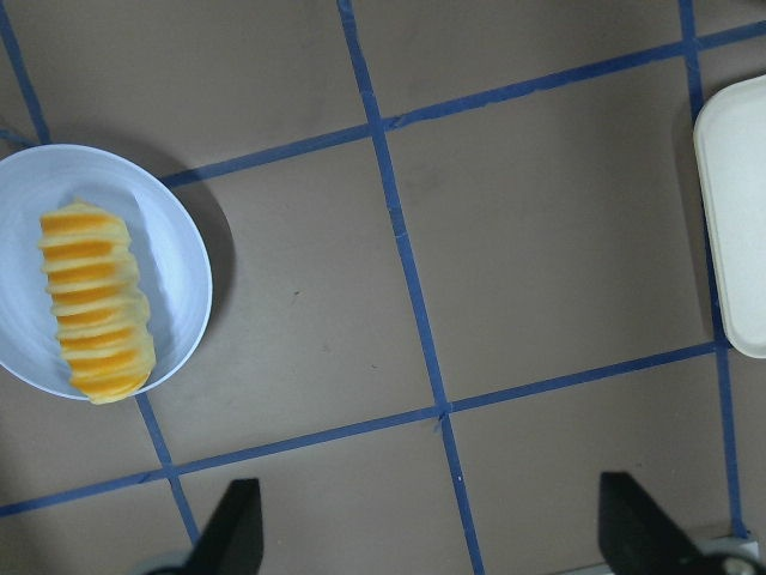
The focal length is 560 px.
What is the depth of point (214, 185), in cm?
43.2
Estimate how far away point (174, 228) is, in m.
0.435
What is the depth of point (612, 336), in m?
0.462
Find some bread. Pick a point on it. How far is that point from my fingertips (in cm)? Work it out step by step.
Where the fingertips would meet: at (426, 488), depth ≈ 16.0 cm
Bread: at (97, 301), depth ≈ 40.4 cm
Forward = object depth − fingertip depth = 40.4 − 16.0 = 24.4 cm
Right of the fingertips ≈ -22.1 cm
Down from the fingertips ≈ -4.8 cm
Total distance = √(forward² + right² + down²) = √(24.4² + (-22.1)² + (-4.8)²) = 33.3 cm
